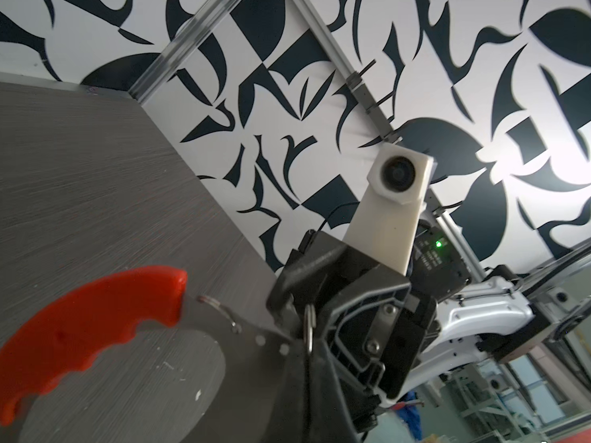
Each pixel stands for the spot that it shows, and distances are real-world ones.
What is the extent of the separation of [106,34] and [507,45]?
0.82 m

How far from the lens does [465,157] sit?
643 millimetres

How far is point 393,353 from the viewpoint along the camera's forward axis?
16.5 cm

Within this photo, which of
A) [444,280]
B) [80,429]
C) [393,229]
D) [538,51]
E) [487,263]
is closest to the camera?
[393,229]

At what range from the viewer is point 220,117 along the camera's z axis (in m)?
0.70

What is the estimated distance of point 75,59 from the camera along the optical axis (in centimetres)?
49.0

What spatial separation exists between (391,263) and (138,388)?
0.33 m

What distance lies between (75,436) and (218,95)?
64.1 centimetres

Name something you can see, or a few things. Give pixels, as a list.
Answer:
- small silver ring (310,324)
- red plastic segment (79,340)

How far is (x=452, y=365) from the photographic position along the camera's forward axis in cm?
41.9

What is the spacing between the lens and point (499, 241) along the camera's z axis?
2.279 feet

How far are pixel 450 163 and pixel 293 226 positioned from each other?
0.43 m

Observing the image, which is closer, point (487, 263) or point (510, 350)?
point (510, 350)

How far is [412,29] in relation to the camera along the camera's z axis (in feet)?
1.89

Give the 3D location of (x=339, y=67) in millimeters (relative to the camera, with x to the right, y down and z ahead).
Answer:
(106, -342, 613)

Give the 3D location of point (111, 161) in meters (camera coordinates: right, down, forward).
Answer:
(-0.332, -0.103, 0.490)

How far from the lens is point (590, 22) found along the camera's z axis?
1.717 ft

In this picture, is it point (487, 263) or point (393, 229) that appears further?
point (487, 263)
